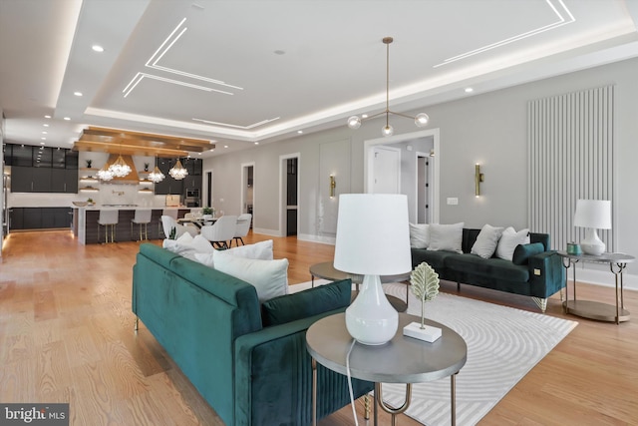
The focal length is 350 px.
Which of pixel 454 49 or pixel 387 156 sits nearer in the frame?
pixel 454 49

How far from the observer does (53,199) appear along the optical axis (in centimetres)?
1143

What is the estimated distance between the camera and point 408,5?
11.4 feet

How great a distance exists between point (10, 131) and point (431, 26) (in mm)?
10445

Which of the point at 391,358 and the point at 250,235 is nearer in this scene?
the point at 391,358

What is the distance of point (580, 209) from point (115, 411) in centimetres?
420

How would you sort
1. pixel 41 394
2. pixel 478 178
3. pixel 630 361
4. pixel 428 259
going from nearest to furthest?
pixel 41 394
pixel 630 361
pixel 428 259
pixel 478 178

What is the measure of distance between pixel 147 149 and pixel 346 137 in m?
6.34

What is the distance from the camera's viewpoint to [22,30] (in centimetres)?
384

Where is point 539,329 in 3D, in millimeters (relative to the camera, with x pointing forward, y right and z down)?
(3086, 1959, 1035)

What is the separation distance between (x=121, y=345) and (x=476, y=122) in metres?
5.78

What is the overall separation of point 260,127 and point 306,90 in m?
3.20

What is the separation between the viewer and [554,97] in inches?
195

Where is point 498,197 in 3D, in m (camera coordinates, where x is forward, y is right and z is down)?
(5.55, 2.87, -0.25)

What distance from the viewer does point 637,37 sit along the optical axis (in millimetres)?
3830

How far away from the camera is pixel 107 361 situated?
96.0 inches

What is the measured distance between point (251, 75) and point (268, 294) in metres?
4.56

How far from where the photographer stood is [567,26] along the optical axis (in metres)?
3.93

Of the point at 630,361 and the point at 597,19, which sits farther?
the point at 597,19

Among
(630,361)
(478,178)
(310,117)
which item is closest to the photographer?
(630,361)

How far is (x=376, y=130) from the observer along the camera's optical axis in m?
7.38

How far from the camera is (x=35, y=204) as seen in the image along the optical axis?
11.2 metres

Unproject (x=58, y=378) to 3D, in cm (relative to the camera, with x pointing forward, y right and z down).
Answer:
(220, -165, 105)
